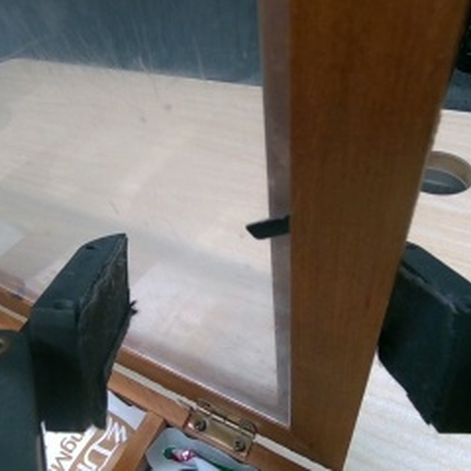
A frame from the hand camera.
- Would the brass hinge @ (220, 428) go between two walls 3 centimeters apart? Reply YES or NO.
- YES
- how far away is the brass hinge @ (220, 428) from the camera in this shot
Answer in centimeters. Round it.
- Maybe 15 centimeters.
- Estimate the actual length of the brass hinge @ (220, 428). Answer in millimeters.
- It measures roughly 25 millimeters.
